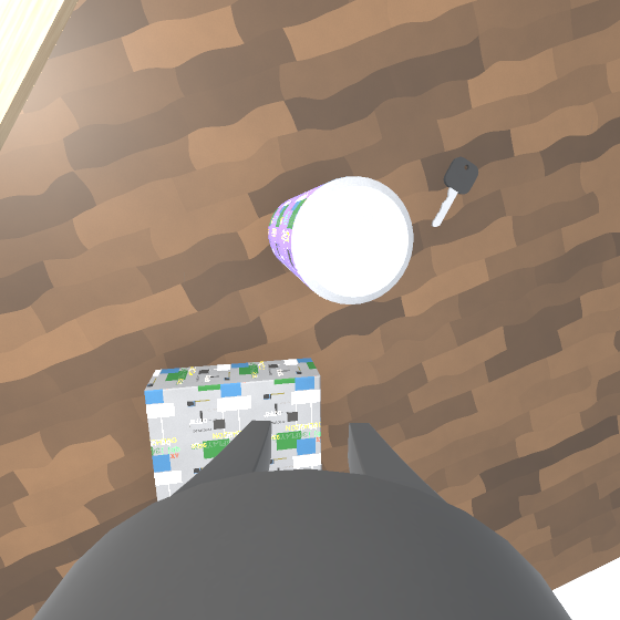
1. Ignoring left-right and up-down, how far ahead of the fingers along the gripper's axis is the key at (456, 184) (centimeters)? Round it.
Approx. 18 centimeters.
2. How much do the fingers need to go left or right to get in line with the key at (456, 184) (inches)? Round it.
For the key at (456, 184): 4 inches right.
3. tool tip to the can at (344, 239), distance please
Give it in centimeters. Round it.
It measures 8 centimeters.
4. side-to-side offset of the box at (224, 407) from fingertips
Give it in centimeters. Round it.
That's 6 centimeters left.
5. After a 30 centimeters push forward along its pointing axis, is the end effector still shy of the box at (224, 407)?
No.
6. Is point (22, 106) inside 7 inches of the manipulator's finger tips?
No.
